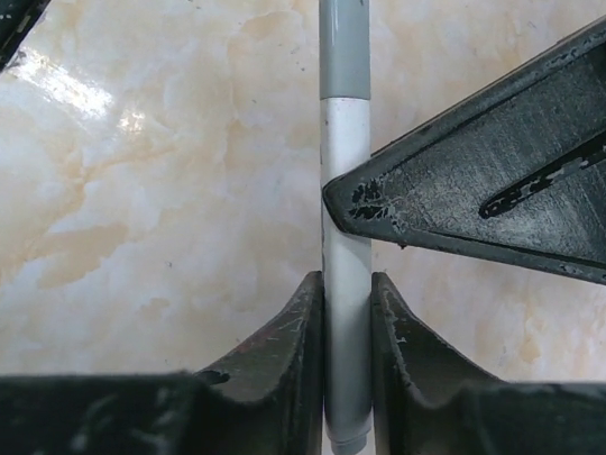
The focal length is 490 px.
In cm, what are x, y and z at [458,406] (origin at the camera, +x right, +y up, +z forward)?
(1.3, -1.4, 3.8)

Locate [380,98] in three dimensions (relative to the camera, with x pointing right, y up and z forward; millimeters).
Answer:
(34, 57, 210)

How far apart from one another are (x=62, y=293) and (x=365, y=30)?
4.86 inches

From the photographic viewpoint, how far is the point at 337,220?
0.114 metres

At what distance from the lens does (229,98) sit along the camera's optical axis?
0.594ft

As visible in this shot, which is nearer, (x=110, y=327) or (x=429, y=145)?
(x=429, y=145)

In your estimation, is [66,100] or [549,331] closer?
[66,100]

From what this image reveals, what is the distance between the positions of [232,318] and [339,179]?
0.096m

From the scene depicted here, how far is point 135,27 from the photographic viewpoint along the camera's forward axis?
165 mm

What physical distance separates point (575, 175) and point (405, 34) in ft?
0.438

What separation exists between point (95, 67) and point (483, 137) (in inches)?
4.87

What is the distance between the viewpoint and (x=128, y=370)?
175 millimetres

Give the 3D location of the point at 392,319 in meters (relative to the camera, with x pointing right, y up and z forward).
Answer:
(0.019, -0.020, 0.104)

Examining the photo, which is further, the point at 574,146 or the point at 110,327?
the point at 110,327

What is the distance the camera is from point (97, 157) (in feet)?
0.539

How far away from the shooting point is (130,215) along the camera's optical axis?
0.170 meters

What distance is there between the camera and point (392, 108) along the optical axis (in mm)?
213

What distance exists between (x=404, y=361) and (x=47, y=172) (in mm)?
129

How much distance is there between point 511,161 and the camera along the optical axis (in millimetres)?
105

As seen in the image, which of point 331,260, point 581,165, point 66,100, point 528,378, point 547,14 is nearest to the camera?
point 581,165

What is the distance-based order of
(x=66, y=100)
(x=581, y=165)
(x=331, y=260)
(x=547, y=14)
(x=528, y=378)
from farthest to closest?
(x=528, y=378)
(x=547, y=14)
(x=66, y=100)
(x=331, y=260)
(x=581, y=165)

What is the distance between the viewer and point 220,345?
18.9cm

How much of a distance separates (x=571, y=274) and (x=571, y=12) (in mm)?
231
